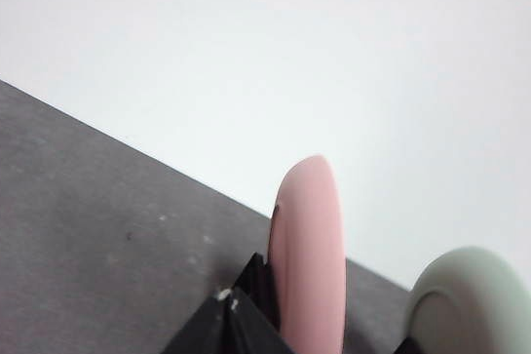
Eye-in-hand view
**Answer right or left: which side of the pink plate near x=309, y=260 is the gripper on in the image? Answer in JSON.**
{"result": "left"}

**Taking the green plate near x=472, y=338 as reference, does the pink plate near x=309, y=260 lie to the right or left of it in the picture? Answer in JSON.**
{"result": "left"}

**As seen in this image, should the gripper go up or down to move toward the green plate near x=472, y=338? Answer in JSON.**
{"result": "down"}

**Does a 10cm forward stroke of the gripper carry the fingertips past the pink plate near x=309, y=260? Answer in JSON.**
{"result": false}

